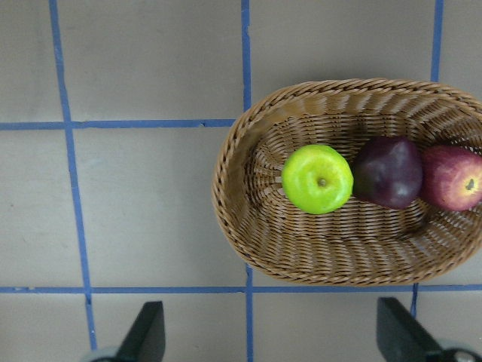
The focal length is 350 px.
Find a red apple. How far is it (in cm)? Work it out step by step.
Pixel: (453, 169)
Edge pixels: (450, 145), (450, 210)
Span in the image = 210 - 145 = 65 px
Physical span ≈ 7.3 cm
Depth = focal length · physical span / span in the image = 350 · 7.3 / 65 = 39.3 cm
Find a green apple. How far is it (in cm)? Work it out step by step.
Pixel: (317, 177)
Edge pixels: (291, 154), (342, 204)
Span in the image = √((342 - 291)² + (204 - 154)²) = 71 px
Physical span ≈ 7.9 cm
Depth = focal length · physical span / span in the image = 350 · 7.9 / 71 = 38.9 cm
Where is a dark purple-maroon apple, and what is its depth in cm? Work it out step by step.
Pixel: (387, 171)
Edge pixels: (387, 136), (387, 207)
Span in the image = 207 - 136 = 71 px
Physical span ≈ 8.1 cm
Depth = focal length · physical span / span in the image = 350 · 8.1 / 71 = 39.9 cm
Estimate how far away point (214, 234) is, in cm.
49.2
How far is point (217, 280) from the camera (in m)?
0.507
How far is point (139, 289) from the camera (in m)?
0.511
